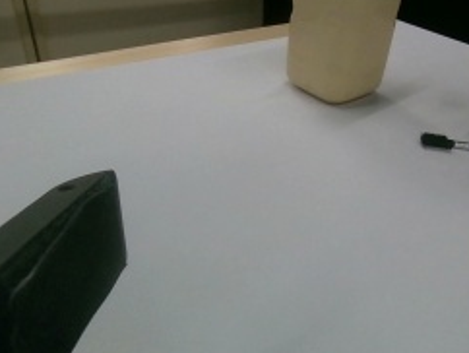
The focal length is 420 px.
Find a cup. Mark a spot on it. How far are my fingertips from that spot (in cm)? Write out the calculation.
Where the fingertips would meet: pixel (317, 185), depth ≈ 11.4 cm
Cup: pixel (345, 0), depth ≈ 35.9 cm
Forward = object depth − fingertip depth = 35.9 − 11.4 = 24.5 cm
Right of the fingertips ≈ 4.5 cm
Down from the fingertips ≈ -14.1 cm
Total distance = √(forward² + right² + down²) = √(24.5² + 4.5² + (-14.1)²) = 28.6 cm
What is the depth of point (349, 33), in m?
0.37
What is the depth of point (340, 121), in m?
0.39
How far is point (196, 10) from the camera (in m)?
1.75
